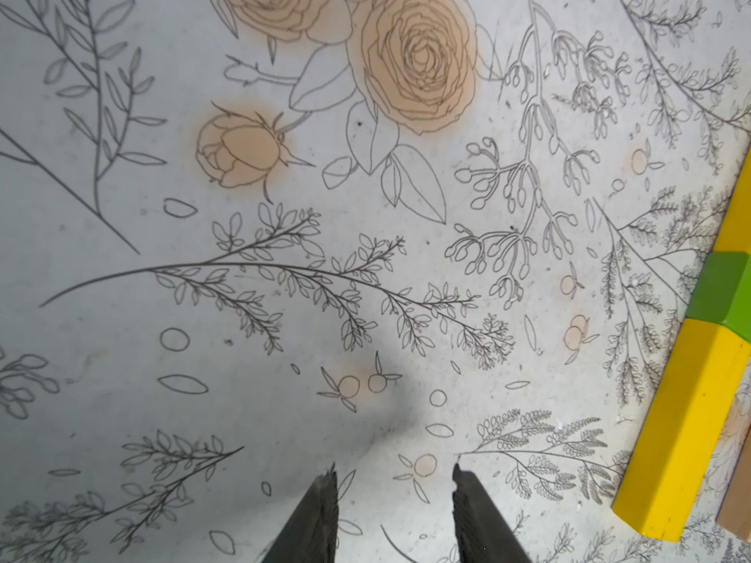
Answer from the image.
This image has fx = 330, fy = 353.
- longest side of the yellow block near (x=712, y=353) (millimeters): 89
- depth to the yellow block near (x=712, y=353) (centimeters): 14
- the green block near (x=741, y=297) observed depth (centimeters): 14
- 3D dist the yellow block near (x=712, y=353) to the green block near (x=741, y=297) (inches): 1
